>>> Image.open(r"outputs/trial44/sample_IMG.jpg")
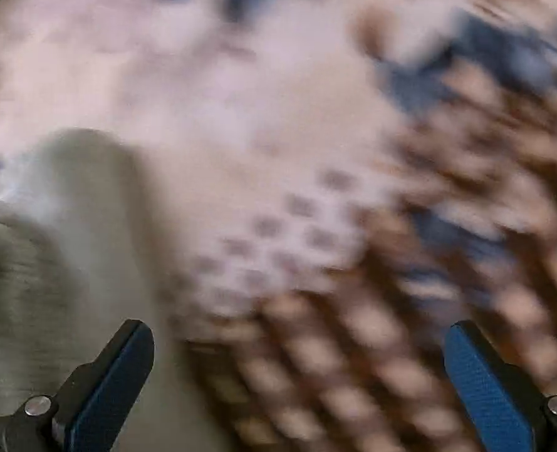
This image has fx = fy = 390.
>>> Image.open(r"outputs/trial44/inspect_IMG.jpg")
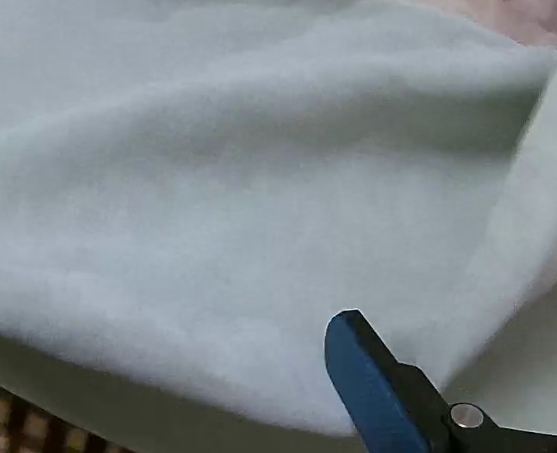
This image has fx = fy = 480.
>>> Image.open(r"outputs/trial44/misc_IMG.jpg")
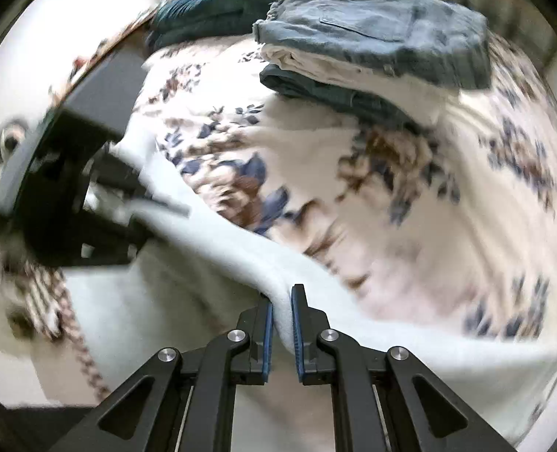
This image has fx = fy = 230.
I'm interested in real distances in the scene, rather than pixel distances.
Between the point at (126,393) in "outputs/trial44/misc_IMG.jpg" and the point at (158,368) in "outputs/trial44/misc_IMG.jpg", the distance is 0.014 meters.
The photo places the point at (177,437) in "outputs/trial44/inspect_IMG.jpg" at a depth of 0.163 meters.
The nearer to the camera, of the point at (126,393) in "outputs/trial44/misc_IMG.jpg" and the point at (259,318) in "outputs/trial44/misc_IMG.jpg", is the point at (126,393) in "outputs/trial44/misc_IMG.jpg".
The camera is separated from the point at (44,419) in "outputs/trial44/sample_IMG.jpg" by 0.064 meters.
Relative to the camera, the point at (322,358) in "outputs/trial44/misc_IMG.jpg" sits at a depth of 0.061 meters.
